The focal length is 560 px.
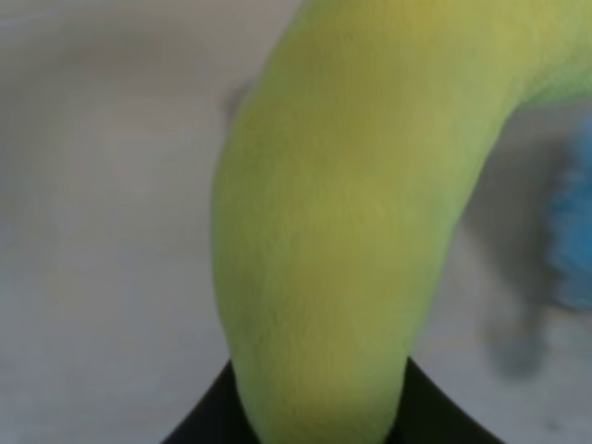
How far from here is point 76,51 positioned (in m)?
0.367

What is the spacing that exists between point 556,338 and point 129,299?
277 millimetres

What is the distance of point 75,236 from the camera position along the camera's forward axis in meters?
0.366

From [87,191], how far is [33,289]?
7.2 centimetres

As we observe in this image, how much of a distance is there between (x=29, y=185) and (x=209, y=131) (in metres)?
0.120

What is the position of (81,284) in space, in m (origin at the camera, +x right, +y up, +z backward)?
(-0.140, -0.039, -0.366)

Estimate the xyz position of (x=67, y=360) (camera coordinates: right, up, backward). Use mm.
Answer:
(-148, -88, -366)

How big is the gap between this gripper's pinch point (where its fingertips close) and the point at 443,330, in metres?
0.266

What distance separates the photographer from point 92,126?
0.367 m

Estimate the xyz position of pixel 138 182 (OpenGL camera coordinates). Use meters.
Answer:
(-0.104, 0.026, -0.367)

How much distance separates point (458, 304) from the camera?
1.206ft

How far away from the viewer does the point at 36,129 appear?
366 mm

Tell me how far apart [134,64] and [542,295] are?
303mm

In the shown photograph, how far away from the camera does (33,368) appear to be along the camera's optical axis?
1.199ft

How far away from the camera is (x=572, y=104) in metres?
0.368

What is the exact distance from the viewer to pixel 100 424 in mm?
366

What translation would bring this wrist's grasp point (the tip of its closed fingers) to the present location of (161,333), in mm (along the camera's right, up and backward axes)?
(-92, -43, -246)

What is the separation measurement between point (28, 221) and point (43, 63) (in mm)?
102

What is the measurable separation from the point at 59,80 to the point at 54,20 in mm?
38

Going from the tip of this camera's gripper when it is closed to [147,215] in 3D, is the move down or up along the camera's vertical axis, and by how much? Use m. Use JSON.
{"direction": "up", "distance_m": 0.033}

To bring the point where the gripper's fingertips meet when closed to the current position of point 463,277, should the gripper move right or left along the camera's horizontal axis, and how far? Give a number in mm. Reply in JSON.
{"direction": "right", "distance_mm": 103}

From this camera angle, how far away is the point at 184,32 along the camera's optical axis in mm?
368
